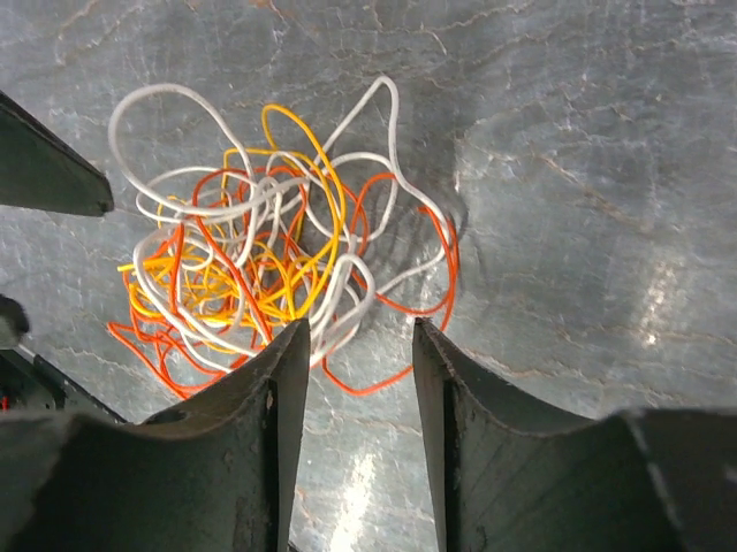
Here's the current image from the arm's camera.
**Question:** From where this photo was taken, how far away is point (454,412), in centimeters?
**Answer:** 8.2 centimeters

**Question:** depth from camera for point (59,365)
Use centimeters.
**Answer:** 37.2 centimeters

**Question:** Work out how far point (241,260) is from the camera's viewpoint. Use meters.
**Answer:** 0.217 meters

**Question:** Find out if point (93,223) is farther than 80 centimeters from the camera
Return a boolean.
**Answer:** false

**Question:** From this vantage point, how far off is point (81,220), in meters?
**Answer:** 0.327 meters

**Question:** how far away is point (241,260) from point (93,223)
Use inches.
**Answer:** 6.8 inches

